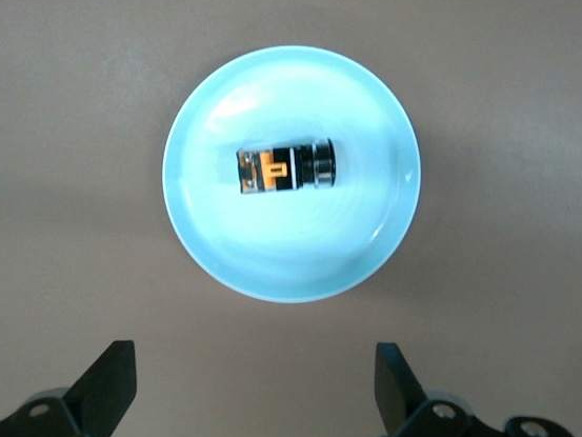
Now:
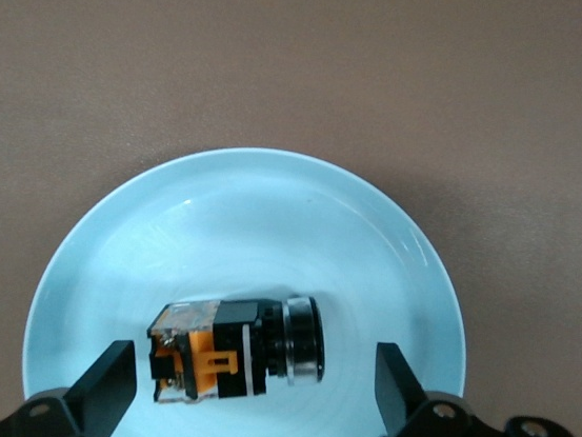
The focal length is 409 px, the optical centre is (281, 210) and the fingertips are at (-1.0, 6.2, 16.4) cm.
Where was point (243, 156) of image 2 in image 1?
[285, 51]
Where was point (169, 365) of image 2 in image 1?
[249, 172]
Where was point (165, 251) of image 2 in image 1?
[239, 114]
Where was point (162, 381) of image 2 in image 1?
[244, 181]
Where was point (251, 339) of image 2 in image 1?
[294, 156]
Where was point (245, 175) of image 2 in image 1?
[286, 64]
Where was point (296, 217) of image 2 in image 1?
[317, 91]
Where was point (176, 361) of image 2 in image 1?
[252, 170]
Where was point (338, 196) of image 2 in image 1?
[343, 76]
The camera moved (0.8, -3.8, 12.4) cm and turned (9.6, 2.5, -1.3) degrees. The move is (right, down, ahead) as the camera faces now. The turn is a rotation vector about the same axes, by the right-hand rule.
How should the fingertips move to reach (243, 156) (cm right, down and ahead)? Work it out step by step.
Same point in image 1: (285, 51)
Lens distortion: small
Without the rotation = (285, 51) rotated by (-9.6, -2.5, 1.3) degrees = (270, 126)
Parallax in y = 126 - 156 = -30 px
Pixels from centre = 126 - 210 = -84 px
Depth = (focal length * move down - pixels from centre * move ahead) / parallax = (409 * (-3.8) - (-84) * 12.4) / (-30) = (-1554.2 - (-1041.6)) / (-30) = -512.6 / (-30) = 17.1 cm
Right of the camera = (x - centre x) * depth / focal length = (243 - 281) * 17.1 / 409 = -1.6 cm
Down from the camera = (y - centre y) * depth / focal length = (156 - 210) * 17.1 / 409 = -2.3 cm
From the fingertips = (right, down, depth) - fingertips = (-1.6, -2.3, 17.1) - (-1.0, 6.2, 16.4) = (-0.6, -8.5, 0.7) cm
Between the fingers? no
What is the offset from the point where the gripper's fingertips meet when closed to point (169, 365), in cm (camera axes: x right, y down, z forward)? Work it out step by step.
Same point in image 1: (249, 172)
Lens distortion: small
Without the rotation = (249, 172) rotated by (-9.6, -2.5, 1.3) degrees = (231, 240)
Parallax in y = 240 - 365 = -125 px
Pixels from centre = 240 - 210 = 30 px
Depth = (focal length * move down - pixels from centre * move ahead) / parallax = (409 * (-3.8) - 30 * 12.4) / (-125) = (-1554.2 - 372) / (-125) = -1926.2 / (-125) = 15.4 cm
Right of the camera = (x - centre x) * depth / focal length = (169 - 281) * 15.4 / 409 = -4.2 cm
Down from the camera = (y - centre y) * depth / focal length = (365 - 210) * 15.4 / 409 = 5.8 cm
From the fingertips = (right, down, depth) - fingertips = (-4.2, 5.8, 15.4) - (-1.0, 6.2, 16.4) = (-3.2, -0.4, -1.0) cm
Between the fingers? maybe
